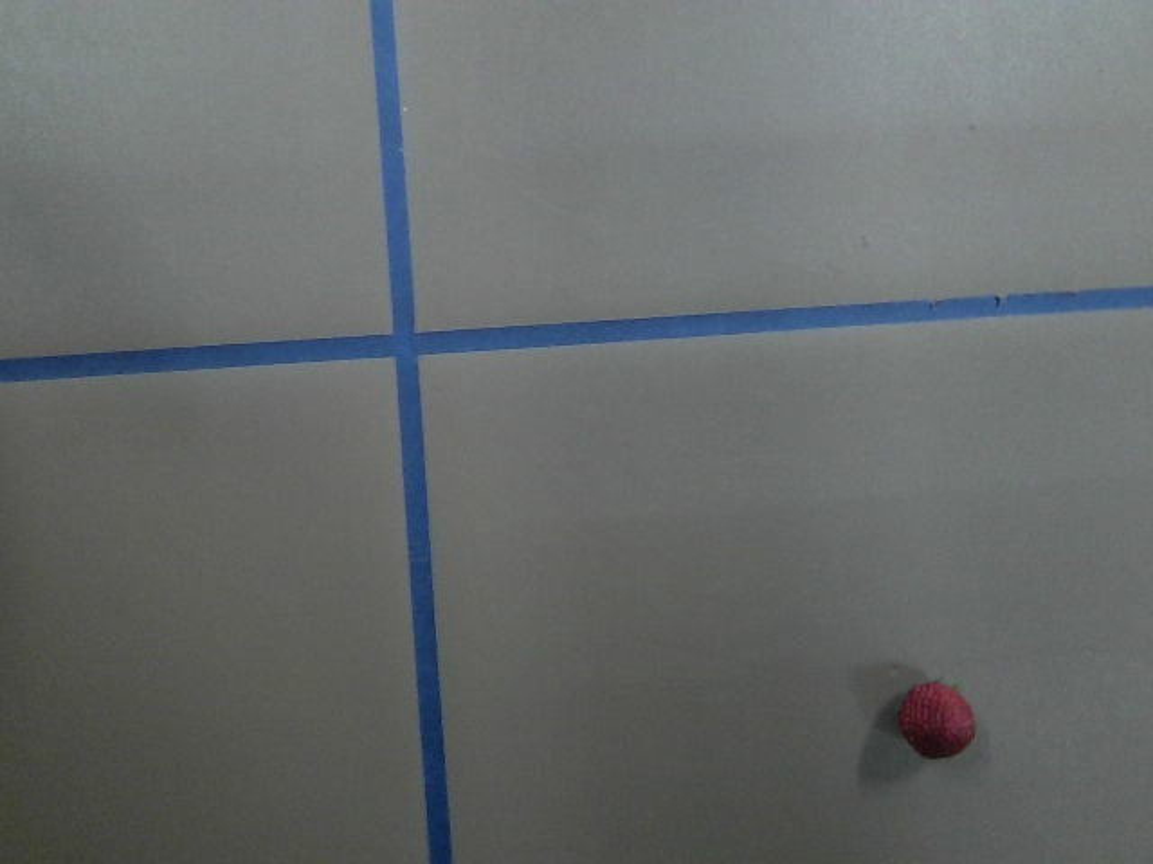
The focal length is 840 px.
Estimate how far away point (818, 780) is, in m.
0.37
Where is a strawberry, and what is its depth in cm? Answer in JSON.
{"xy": [939, 724], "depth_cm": 34.7}
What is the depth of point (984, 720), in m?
0.38
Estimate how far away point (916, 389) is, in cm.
37.4
